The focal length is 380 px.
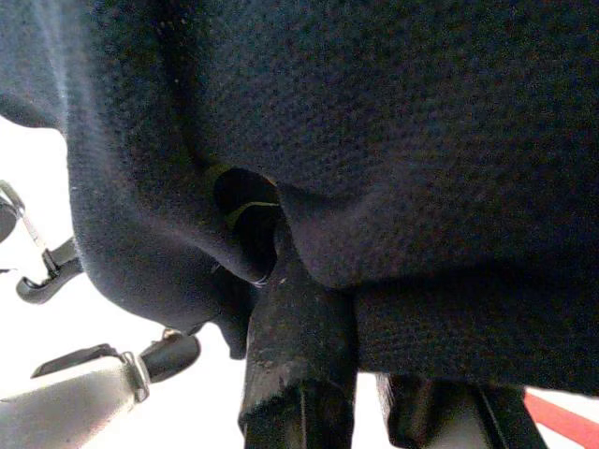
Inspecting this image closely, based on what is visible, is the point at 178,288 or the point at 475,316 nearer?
the point at 475,316

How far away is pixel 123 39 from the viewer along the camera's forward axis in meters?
0.05

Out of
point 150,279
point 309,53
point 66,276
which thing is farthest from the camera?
point 66,276

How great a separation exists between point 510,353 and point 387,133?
0.04 metres

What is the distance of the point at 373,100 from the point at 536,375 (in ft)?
0.14

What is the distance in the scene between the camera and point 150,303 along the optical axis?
4.24 inches

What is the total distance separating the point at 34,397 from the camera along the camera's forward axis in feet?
0.96

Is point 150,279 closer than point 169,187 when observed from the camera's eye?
No

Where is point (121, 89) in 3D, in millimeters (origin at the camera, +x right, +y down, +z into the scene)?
(-25, -18, 53)

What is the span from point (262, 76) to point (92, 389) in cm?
40.7

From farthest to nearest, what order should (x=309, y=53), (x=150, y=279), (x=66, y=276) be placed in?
(x=66, y=276) > (x=150, y=279) > (x=309, y=53)

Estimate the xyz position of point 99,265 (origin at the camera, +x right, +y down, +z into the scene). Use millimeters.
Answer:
(-47, 11, 89)

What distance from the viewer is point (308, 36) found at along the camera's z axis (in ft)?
0.16

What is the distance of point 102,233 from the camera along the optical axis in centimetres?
7.8

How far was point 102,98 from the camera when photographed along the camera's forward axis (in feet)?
0.18

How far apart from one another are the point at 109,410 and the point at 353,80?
0.42 m

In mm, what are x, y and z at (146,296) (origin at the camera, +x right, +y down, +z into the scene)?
(-42, 21, 104)

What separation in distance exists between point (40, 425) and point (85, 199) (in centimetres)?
31.4

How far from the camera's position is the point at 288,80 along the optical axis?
0.05 m

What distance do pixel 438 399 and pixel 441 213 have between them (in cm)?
3.3

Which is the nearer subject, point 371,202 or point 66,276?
point 371,202

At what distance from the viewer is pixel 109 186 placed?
6.3 cm

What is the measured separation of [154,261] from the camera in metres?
0.09
